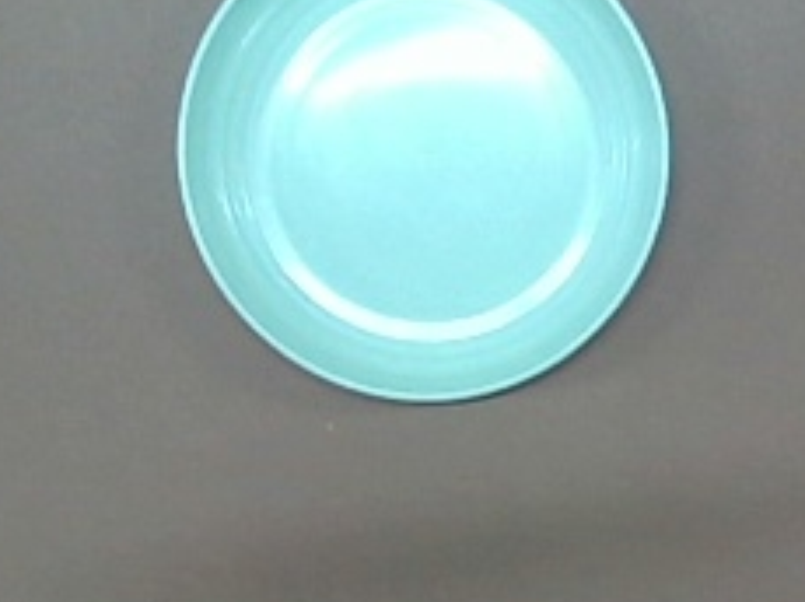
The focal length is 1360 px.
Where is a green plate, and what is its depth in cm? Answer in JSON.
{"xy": [425, 134], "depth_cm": 56.1}
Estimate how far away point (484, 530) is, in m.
0.597
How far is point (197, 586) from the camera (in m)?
0.599
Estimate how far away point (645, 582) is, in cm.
60.2
